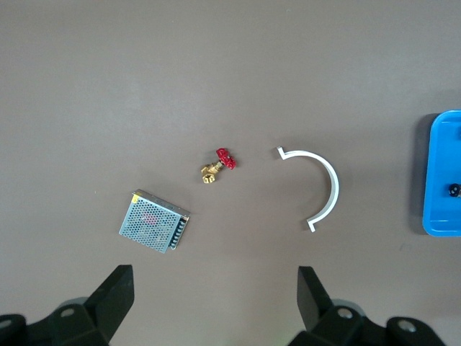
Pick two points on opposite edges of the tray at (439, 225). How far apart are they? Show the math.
True size ≈ 26.0 cm
Opposite edges: (441, 113), (441, 236)
Size in pixels = 236 - 113 = 123 px
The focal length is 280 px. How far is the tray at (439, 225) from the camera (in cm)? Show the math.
Depth = focal length × true size / size in pixels = 280 × 26.0 / 123 = 59.2 cm
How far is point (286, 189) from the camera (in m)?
0.613
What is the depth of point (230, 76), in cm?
57.3
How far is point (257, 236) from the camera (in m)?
0.634
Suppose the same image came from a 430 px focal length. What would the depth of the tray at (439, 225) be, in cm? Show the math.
Depth = focal length × true size / size in pixels = 430 × 26.0 / 123 = 90.9 cm
